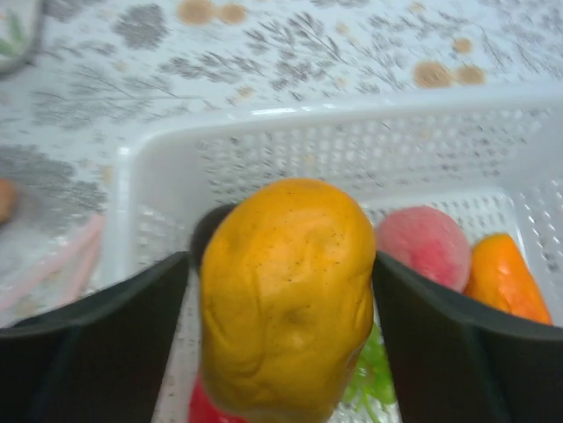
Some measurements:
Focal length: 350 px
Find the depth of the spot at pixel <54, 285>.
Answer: About 28.8 cm.
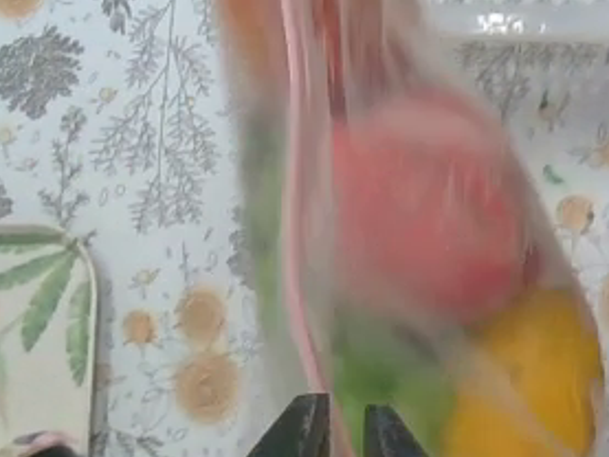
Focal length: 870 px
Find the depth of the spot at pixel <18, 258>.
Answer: About 53.0 cm.
